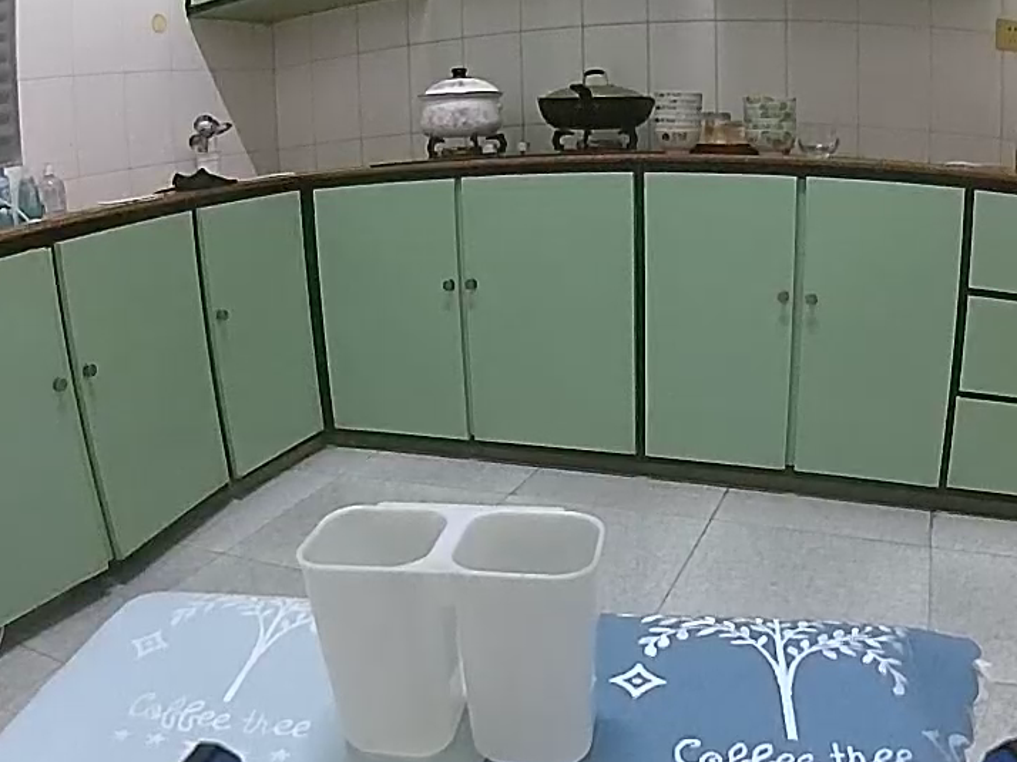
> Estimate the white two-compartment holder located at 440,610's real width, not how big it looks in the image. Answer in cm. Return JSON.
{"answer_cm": 14.3}
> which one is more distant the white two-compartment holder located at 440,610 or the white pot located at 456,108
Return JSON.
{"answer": "white pot"}
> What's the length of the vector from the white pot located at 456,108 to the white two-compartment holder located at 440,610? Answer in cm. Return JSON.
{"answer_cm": 208.9}
